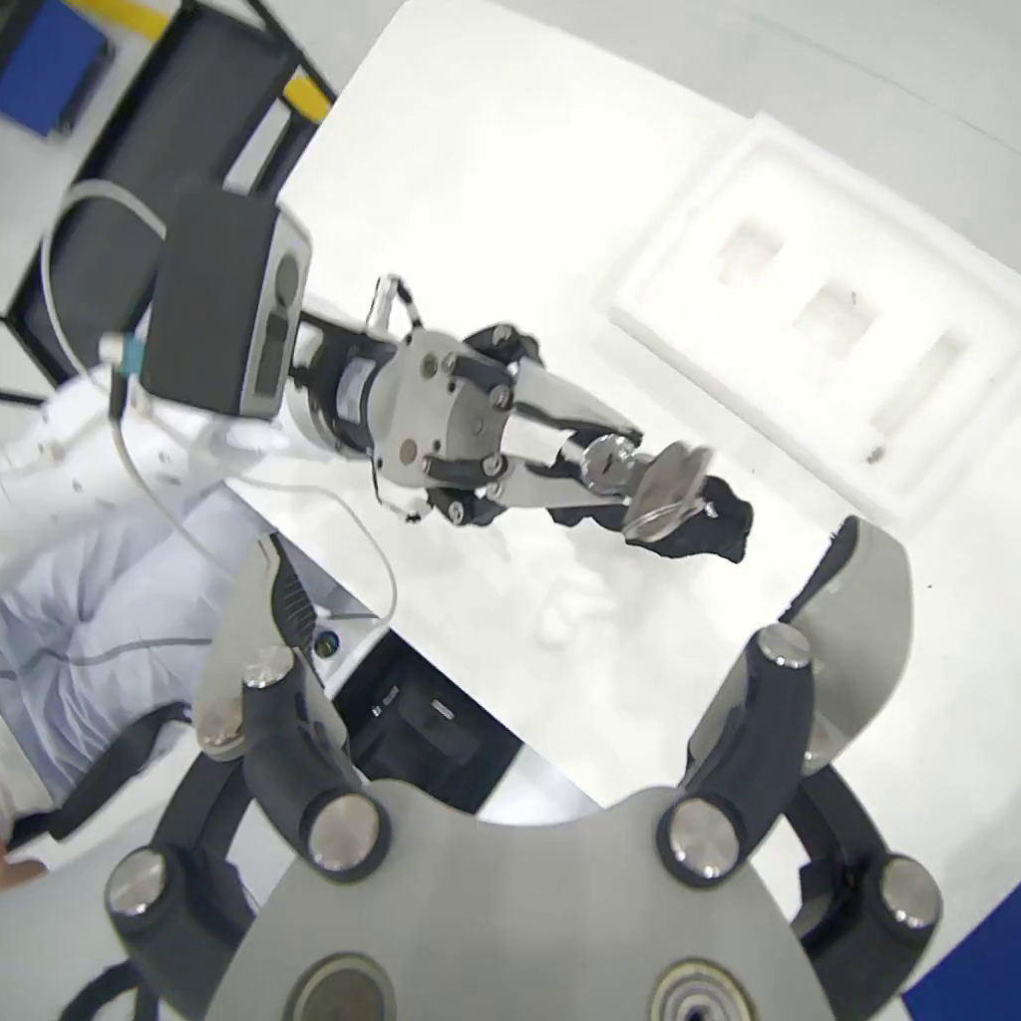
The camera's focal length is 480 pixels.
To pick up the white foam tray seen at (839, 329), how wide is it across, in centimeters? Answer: Probably around 22.0 cm.
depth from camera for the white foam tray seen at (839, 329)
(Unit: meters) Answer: Maybe 0.380 m.
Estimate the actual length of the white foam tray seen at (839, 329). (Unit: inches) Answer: It's 12.6 in long.
